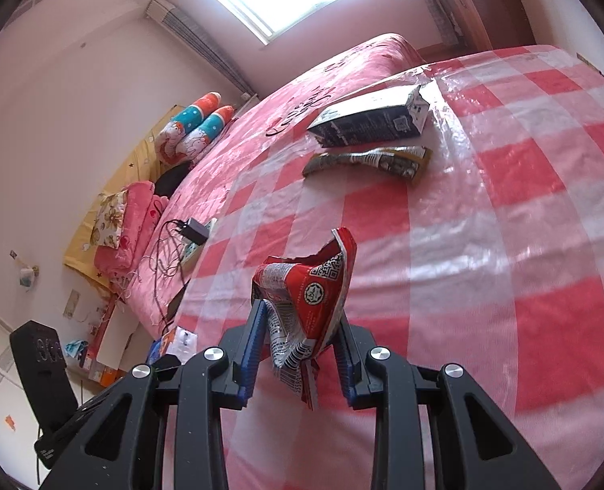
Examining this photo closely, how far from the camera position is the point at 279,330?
4.11 inches

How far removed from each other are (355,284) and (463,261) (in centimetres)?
6.9

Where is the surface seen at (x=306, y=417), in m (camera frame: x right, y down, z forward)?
(0.003, 0.100, 0.118)

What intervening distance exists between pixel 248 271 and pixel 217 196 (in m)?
0.693

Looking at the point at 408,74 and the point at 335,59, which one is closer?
the point at 408,74

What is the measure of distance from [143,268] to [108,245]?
448 mm

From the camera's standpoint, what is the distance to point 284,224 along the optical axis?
0.810 ft

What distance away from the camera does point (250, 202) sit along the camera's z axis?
34.0 cm

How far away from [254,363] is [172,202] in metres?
1.712

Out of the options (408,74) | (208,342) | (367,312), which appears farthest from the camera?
(408,74)

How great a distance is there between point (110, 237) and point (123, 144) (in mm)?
1106

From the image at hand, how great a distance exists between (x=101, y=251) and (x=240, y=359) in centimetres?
184.4

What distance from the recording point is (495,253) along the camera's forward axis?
0.101m

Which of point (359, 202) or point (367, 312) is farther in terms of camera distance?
point (359, 202)

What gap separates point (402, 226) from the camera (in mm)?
153

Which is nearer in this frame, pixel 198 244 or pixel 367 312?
pixel 367 312

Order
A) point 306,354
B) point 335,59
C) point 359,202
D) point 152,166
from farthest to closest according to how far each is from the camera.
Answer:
point 152,166, point 335,59, point 359,202, point 306,354

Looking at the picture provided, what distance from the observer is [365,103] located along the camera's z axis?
211 mm

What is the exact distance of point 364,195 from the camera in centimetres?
19.3

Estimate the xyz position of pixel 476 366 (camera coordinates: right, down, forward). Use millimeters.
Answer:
(78, 54, 80)

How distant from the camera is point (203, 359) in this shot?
0.071 metres

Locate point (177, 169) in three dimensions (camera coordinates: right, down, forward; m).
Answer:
(-1.008, -0.609, 1.753)

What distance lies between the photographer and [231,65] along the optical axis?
2241 millimetres
